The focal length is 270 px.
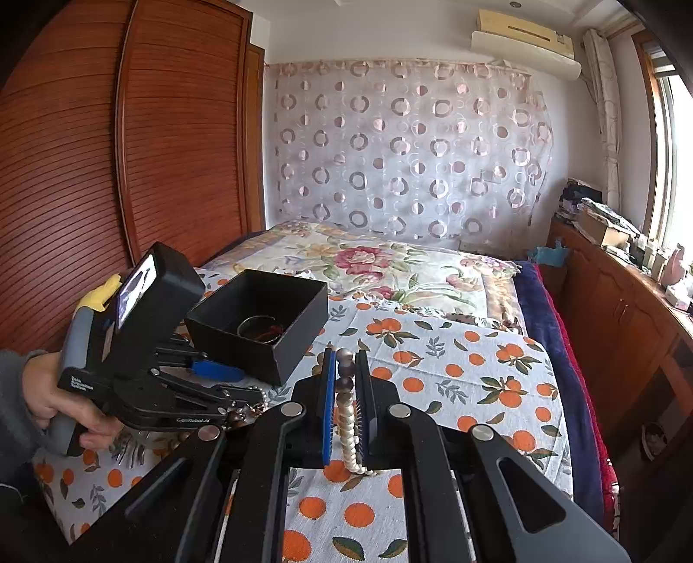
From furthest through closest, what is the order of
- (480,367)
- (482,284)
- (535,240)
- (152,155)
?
(535,240), (482,284), (152,155), (480,367)

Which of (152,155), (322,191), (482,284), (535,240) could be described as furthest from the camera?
(322,191)

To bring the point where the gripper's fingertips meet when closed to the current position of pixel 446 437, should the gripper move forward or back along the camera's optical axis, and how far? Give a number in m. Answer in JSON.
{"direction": "back", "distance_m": 0.059}

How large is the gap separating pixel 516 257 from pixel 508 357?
6.470 ft

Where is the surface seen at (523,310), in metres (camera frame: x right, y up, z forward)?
(0.698, -0.073, 0.874)

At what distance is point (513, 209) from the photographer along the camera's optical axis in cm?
168.2

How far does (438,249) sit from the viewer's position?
1.338 metres

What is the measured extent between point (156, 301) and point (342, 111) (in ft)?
7.237

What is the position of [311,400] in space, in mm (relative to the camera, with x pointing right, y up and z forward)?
(-12, -38, 87)

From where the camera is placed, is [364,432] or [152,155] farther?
[152,155]

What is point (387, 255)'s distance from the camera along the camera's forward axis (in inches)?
49.44

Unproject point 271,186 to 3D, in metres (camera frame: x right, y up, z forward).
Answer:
(-0.684, 0.982, 2.273)

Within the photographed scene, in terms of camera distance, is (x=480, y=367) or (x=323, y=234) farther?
(x=323, y=234)

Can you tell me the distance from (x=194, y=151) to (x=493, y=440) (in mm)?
1305

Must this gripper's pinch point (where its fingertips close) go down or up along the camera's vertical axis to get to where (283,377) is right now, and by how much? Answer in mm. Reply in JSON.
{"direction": "down", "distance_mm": 49}

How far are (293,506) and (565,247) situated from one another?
6.601 ft

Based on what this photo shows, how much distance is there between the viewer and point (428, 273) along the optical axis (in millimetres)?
1101

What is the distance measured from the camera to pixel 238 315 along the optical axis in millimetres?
354

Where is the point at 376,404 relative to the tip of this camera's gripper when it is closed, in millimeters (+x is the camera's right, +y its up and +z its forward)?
(10, -2, -43)

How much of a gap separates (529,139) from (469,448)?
7.300 ft

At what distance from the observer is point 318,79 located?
5.529ft

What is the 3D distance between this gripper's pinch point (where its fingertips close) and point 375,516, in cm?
13.0

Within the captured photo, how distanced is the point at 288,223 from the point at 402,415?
155.6 centimetres

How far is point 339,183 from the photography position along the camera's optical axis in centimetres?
208.9

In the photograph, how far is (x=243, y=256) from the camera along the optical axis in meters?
1.086

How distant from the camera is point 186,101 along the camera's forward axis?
765 millimetres

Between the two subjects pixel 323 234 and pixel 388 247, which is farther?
pixel 323 234
